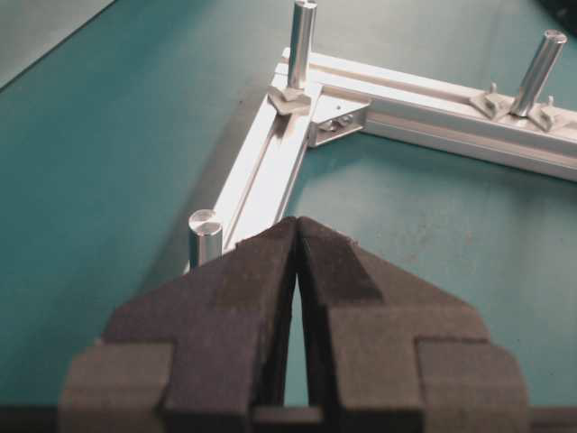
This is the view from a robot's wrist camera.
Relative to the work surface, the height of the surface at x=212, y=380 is 6.8 inches.
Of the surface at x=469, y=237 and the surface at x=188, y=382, the surface at x=188, y=382 is higher.
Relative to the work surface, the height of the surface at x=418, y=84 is 1.1 inches.
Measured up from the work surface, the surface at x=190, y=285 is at 6.4 inches.
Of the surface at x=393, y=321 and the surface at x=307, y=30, the surface at x=393, y=321 is higher.
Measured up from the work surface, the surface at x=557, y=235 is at 0.0 inches.
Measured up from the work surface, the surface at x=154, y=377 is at 6.8 inches.
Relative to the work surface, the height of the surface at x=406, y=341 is 6.8 inches.
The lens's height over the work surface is 9.0 inches.
